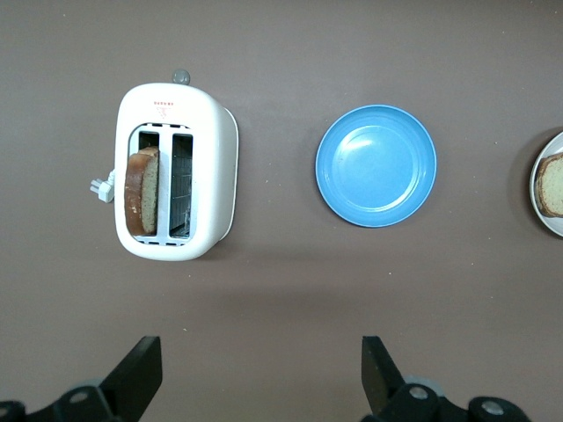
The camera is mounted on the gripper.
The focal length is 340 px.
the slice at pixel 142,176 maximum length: 10.0 cm
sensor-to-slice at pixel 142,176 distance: 37.6 cm
